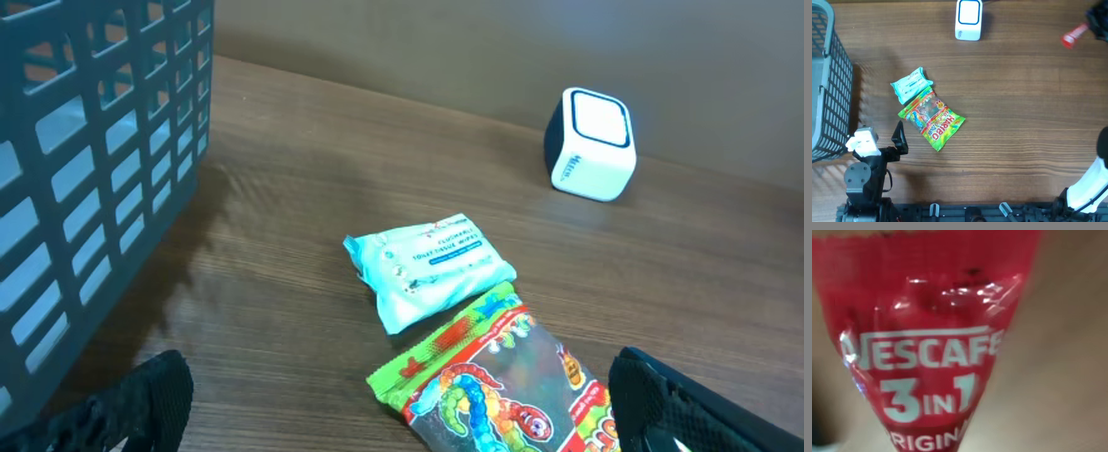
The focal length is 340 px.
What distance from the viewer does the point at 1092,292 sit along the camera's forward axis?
0.987ft

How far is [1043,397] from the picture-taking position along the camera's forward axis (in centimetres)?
32.6

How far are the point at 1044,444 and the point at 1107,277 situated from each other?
0.528 ft

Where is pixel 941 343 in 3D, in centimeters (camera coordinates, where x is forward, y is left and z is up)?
(6.6, 0.4, -0.1)

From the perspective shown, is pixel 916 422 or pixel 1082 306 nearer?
pixel 916 422

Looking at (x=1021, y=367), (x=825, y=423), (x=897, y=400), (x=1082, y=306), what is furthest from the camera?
(x=825, y=423)

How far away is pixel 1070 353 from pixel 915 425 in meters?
0.27

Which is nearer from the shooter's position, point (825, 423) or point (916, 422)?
point (916, 422)

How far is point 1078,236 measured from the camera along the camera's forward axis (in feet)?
0.99

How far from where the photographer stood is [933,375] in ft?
0.22

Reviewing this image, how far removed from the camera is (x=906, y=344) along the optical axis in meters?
0.06

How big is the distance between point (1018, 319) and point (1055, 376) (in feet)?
0.20

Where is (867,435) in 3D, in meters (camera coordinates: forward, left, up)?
(0.416, 0.117, -0.120)

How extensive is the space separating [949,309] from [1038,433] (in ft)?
0.96

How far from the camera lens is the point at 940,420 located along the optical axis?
0.07m

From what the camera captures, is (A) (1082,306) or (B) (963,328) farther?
(A) (1082,306)

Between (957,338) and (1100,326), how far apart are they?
0.26 metres

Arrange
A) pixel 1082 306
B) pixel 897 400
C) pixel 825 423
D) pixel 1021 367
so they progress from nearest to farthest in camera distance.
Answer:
pixel 897 400 → pixel 1082 306 → pixel 1021 367 → pixel 825 423

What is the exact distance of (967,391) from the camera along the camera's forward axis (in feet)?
0.23

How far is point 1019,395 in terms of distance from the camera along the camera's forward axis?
1.098 feet

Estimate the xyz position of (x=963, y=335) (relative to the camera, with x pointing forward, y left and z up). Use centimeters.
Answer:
(6.7, 0.0, 0.1)

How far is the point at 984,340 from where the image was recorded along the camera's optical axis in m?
0.07
